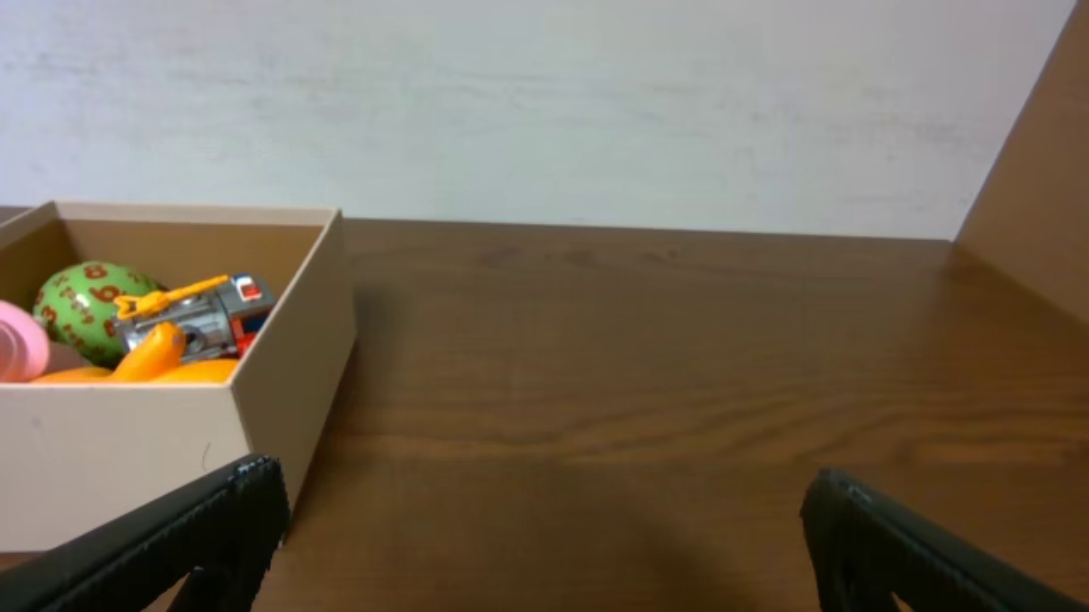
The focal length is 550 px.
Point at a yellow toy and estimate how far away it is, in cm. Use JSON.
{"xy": [153, 362], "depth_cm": 27.9}
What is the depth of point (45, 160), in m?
0.581
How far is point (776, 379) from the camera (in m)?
0.401
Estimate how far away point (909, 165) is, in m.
0.612
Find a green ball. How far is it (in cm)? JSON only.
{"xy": [74, 305], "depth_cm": 32.4}
